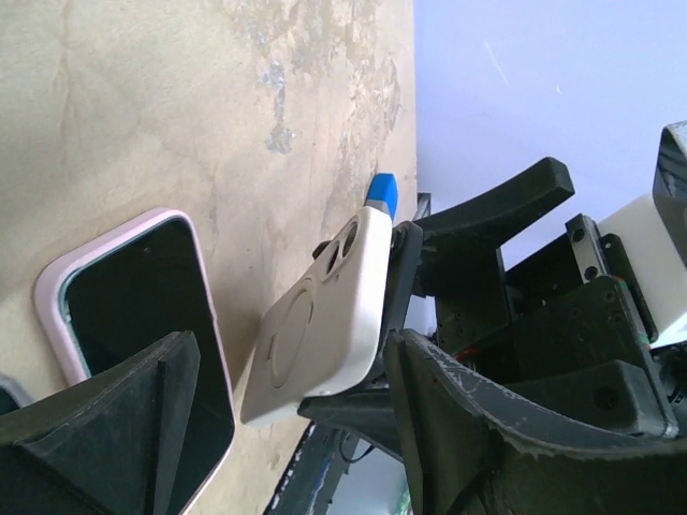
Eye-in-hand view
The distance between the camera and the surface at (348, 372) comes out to 16.3 centimeters.
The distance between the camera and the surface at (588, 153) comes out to 60.9 centimeters.
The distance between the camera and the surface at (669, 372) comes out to 20.9 centimeters.
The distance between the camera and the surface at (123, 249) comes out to 17.4 centimeters.
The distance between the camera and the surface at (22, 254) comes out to 14.7 centimeters.
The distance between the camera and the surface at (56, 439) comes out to 6.7 centimeters.
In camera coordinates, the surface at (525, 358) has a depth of 19.8 centimeters.
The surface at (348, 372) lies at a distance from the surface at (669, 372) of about 15.0 centimeters.
